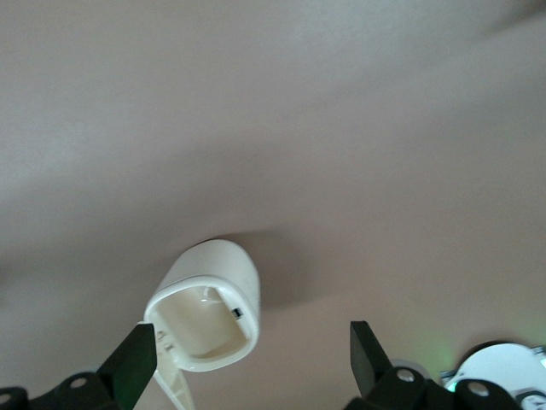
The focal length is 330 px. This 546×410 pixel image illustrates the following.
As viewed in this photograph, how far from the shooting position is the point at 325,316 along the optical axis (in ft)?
1.839

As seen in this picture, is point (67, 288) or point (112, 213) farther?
point (67, 288)

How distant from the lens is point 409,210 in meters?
0.493

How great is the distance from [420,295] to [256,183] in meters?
0.331

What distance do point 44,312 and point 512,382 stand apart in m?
0.784

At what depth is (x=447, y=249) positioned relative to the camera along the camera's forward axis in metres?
0.516

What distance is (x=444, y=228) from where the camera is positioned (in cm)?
50.3

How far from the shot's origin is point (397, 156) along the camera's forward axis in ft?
1.525

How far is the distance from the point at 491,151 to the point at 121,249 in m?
0.572

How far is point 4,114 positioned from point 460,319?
770 millimetres

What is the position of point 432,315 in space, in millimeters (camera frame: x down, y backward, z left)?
(188, -560, -267)

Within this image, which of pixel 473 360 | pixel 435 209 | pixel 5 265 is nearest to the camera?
pixel 435 209

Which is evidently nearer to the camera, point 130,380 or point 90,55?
point 130,380

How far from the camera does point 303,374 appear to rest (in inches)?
23.89

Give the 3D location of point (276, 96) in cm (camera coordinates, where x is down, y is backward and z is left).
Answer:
(-14.6, -43.7, 0.0)

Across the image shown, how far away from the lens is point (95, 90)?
43.4cm

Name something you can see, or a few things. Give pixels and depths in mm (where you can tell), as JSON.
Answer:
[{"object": "open-mouthed trash can", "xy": [223, 277], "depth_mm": 394}, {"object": "lid", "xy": [175, 383]}]

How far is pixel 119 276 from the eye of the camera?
0.533 m
